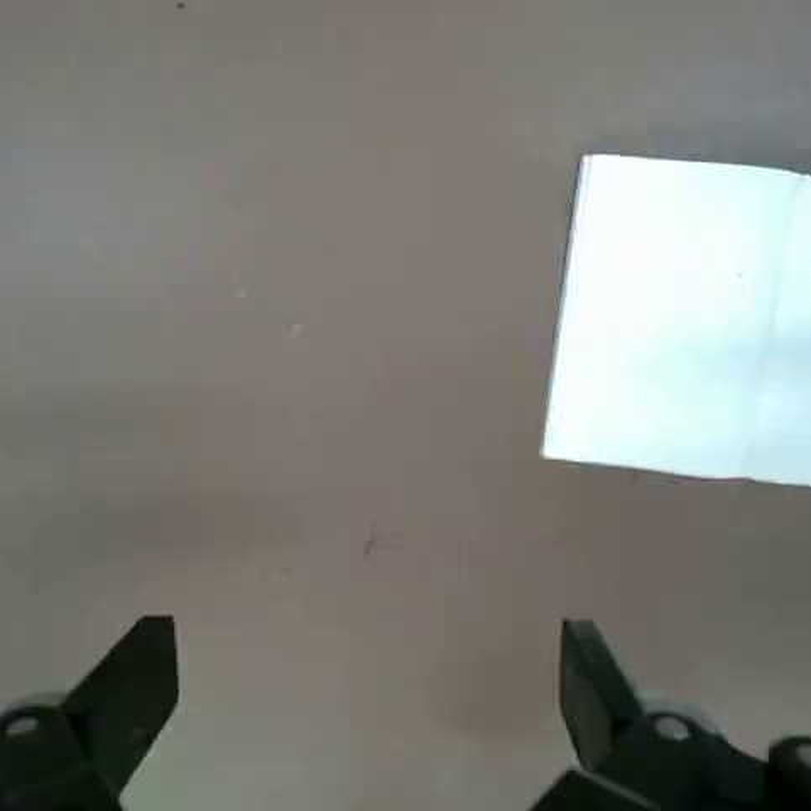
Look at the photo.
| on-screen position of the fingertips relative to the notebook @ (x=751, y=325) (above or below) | below |
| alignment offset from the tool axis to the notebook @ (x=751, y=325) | right: 23.9 centimetres, then up: 7.4 centimetres |
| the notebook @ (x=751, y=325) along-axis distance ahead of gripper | 30.6 centimetres |
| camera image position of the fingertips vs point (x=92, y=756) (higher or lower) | higher |
